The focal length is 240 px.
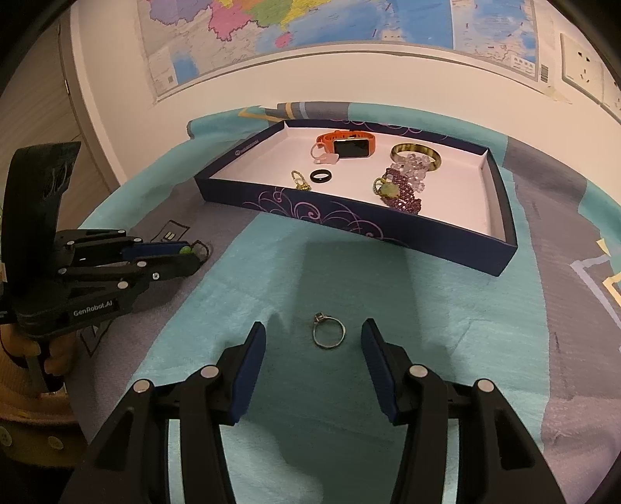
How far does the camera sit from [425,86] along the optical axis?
0.801 ft

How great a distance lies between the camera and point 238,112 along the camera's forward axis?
407 mm

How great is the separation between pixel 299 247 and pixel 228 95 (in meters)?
0.466

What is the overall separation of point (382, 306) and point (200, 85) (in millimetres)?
623

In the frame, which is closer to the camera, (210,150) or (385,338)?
(385,338)

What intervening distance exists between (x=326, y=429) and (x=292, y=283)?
0.093 metres

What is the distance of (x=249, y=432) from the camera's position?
0.097m

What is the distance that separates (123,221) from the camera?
0.847 feet

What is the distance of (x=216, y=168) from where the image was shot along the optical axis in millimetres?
245

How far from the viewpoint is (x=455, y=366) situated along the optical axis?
10.4 cm

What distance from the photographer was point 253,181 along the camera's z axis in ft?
0.819

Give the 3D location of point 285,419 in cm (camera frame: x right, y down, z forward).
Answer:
(-1.3, 7.5, 10.1)

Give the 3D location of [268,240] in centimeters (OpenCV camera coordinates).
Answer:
(-3.4, -2.2, 18.6)

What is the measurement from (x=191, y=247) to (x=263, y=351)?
0.419ft

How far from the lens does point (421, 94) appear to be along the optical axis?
10.13 inches

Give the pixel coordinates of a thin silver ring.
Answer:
(329,334)

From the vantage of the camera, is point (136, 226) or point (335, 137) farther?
point (335, 137)

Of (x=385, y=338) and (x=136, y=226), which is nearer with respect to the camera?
(x=385, y=338)
